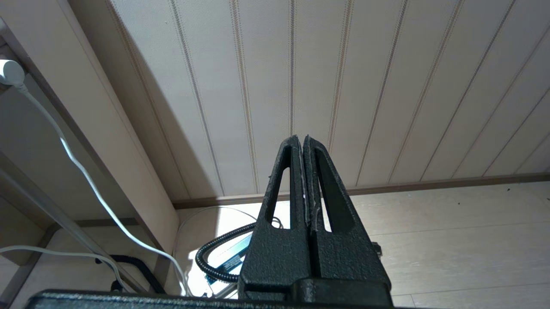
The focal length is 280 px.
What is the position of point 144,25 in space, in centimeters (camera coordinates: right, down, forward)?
(-26.4, -26.1, 55.2)

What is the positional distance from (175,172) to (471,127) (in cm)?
87.4

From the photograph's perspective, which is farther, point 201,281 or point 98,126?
point 201,281

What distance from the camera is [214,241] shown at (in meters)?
0.841

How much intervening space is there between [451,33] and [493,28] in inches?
3.00

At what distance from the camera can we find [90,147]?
514mm

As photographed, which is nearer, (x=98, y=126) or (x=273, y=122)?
(x=98, y=126)

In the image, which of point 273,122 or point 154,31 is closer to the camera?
point 154,31

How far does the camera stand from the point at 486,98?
647 mm

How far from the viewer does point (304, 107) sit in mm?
690

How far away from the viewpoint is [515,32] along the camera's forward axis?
1.744 ft

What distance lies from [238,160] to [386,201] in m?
0.477

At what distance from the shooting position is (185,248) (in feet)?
2.809

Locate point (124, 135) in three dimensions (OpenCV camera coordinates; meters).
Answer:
(-0.357, -0.046, 0.646)

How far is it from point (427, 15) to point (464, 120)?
0.323 m

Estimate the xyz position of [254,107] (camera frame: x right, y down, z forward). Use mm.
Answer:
(-54, -120, 695)

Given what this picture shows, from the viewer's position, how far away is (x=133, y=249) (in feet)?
2.814

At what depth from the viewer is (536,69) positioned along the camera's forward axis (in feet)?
1.930

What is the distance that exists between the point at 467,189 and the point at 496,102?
0.306 metres

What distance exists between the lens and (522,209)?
0.780 meters

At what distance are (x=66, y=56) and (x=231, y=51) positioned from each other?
0.298m
